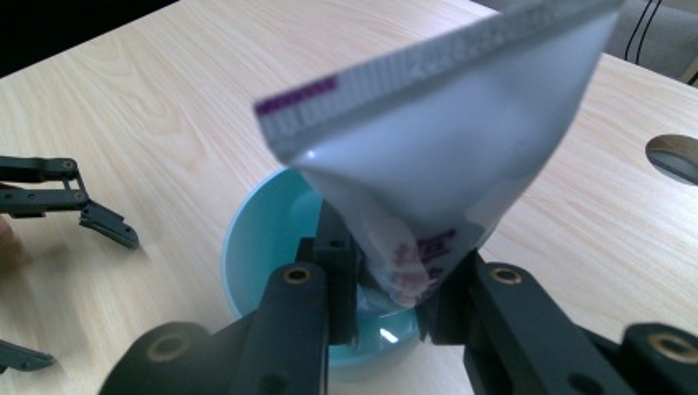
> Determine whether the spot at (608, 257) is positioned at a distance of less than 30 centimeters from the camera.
Yes
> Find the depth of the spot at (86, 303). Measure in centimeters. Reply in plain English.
Measured from the camera, the spot at (86, 303) is 23.7 centimeters away.
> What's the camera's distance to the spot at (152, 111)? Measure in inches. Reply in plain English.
Measured from the camera, the spot at (152, 111) is 13.7 inches away.
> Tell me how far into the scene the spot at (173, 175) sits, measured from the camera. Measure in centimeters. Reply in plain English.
The camera is separated from the spot at (173, 175) by 29.7 centimeters.
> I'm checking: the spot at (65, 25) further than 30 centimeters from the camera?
Yes
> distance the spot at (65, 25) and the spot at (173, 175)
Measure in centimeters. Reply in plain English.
The real-world distance between the spot at (65, 25) and the spot at (173, 175) is approximately 50.7 centimeters.
